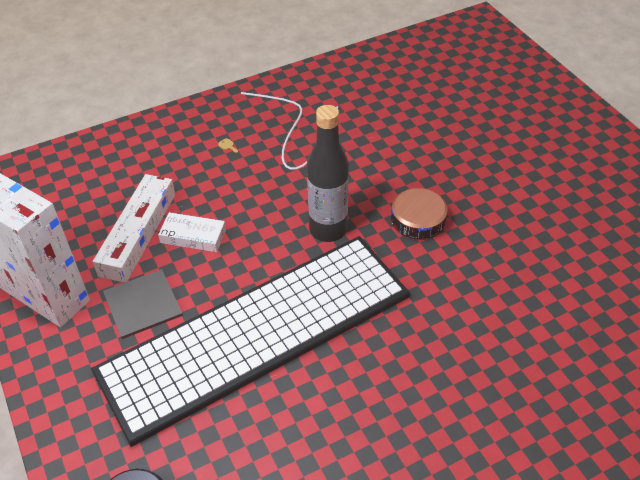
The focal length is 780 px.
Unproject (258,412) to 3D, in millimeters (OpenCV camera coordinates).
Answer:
(-80, 223, 1013)

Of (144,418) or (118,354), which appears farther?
(118,354)

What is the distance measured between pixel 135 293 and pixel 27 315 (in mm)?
154

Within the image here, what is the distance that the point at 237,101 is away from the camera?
1431 mm

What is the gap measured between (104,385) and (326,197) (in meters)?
0.40

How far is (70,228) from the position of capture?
1.23 meters

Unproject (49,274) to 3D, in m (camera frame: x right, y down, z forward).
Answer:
(-0.358, 0.046, 1.036)

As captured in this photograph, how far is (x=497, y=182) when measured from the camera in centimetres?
128.5

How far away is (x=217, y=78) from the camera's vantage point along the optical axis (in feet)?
9.19

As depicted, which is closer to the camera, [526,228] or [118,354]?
[118,354]

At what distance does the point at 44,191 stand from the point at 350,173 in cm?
50.4

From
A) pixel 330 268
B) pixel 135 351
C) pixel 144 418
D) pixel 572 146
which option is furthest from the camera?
pixel 572 146

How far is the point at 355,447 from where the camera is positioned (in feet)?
3.21

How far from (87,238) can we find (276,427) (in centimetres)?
44.5

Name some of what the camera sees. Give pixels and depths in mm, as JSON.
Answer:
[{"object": "tile", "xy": [142, 303], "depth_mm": 1124}]

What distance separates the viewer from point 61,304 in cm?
108.4

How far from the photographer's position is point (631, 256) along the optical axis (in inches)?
46.37

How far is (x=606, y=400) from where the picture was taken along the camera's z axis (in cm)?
101.9
